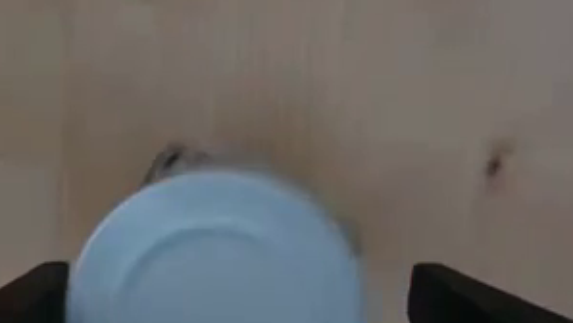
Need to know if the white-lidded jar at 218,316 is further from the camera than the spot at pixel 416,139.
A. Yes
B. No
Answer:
B. No
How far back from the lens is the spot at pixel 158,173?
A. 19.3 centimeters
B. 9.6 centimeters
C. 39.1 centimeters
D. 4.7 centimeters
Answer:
A. 19.3 centimeters
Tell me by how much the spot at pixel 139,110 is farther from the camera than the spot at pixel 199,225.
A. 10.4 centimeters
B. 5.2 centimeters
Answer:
A. 10.4 centimeters
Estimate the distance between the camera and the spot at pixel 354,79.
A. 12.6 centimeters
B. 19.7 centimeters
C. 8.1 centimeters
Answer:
B. 19.7 centimeters
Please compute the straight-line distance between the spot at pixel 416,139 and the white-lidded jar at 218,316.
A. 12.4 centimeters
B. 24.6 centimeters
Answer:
A. 12.4 centimeters
